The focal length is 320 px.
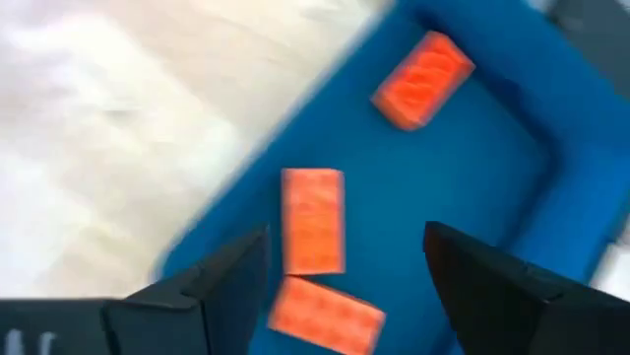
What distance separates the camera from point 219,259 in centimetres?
7.5

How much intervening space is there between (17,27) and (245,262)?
0.716ft

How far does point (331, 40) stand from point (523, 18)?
12.2 centimetres

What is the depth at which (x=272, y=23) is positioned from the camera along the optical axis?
220 millimetres

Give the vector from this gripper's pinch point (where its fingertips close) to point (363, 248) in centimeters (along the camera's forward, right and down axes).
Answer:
(10.6, 2.1, 2.8)

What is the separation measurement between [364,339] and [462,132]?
16.4cm

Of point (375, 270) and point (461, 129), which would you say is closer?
point (375, 270)

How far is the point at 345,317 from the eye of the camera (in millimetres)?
187

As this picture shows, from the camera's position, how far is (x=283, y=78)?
218mm

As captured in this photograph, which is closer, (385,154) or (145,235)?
(145,235)

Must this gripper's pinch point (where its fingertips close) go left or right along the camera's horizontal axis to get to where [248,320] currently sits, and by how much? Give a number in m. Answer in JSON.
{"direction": "left", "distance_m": 0.028}

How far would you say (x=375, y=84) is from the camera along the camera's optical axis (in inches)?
9.09

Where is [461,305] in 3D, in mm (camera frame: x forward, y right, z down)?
(83, 38, 33)

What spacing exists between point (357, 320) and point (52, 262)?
0.177 metres

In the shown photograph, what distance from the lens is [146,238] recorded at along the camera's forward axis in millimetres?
188

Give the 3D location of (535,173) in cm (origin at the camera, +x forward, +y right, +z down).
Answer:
(24.7, 17.2, -0.4)

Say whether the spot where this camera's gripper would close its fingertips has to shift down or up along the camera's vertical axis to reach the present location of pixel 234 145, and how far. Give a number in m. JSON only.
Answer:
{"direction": "up", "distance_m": 0.040}

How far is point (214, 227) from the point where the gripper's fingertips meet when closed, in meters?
0.101

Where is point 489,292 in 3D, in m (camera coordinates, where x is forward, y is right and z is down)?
(0.071, 0.039, 0.026)

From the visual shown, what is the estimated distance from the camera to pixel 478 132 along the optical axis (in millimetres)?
245

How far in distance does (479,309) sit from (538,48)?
20.0 cm

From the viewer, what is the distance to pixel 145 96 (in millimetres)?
196

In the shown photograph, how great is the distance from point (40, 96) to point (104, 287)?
117 mm

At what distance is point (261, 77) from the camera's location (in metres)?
0.214

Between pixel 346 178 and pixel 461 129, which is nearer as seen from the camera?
pixel 346 178
